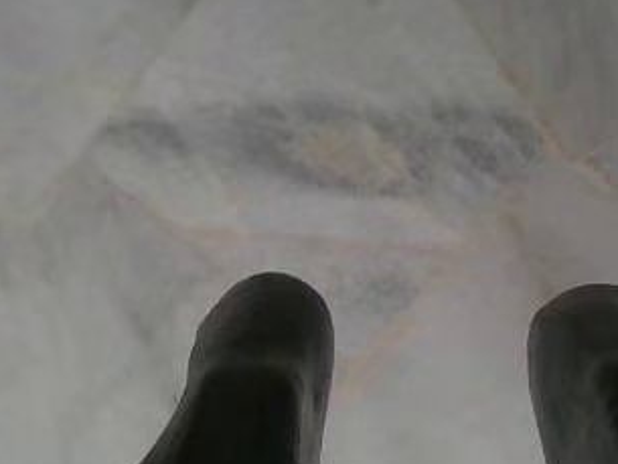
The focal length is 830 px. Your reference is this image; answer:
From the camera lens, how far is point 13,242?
2.299 feet

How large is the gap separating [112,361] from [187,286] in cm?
8.7

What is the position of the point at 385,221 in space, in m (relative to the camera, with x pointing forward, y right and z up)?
(0.614, 0.058, 0.007)

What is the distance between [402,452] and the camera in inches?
23.42

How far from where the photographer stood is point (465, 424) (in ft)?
1.919

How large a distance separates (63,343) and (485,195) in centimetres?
35.6

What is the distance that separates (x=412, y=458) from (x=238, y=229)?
0.716ft

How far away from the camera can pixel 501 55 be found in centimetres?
60.2

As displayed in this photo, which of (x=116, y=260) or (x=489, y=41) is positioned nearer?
(x=489, y=41)

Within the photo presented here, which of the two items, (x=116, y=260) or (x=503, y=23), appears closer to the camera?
(x=503, y=23)

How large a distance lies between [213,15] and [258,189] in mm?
144

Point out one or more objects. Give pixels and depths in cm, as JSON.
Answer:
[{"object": "floor", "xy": [23, 37], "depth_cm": 71.9}]

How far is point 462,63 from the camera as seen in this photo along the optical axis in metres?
0.609

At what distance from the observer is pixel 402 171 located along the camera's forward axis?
61.4 centimetres

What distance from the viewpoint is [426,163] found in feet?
2.000

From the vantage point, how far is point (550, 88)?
23.26 inches

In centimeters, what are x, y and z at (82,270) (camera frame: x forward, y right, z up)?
(68.0, -18.2, -3.2)
